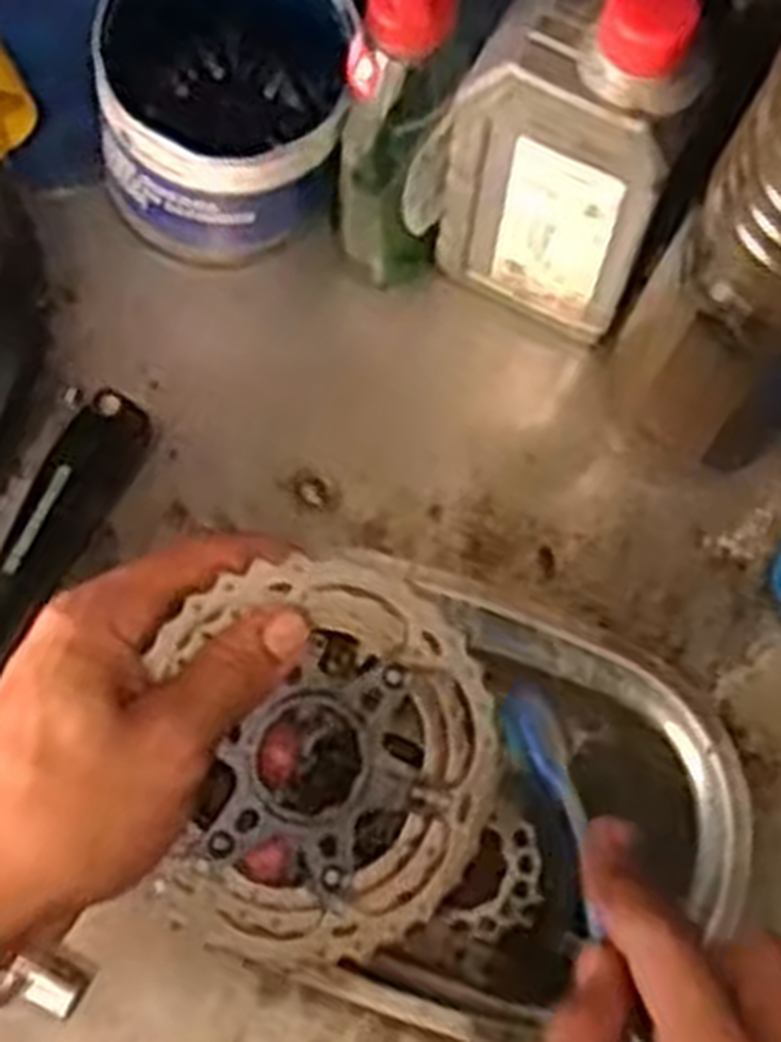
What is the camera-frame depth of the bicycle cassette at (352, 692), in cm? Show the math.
Edge pixels: (305, 554), (305, 968)
True span across the view ≈ 13.0 cm
Apparent span = 968 - 554 = 414 px
Focal length ≈ 1570 px
Distance from the camera = focal length × true span / apparent span = 1570 × 13.0 / 414 = 49.3 cm
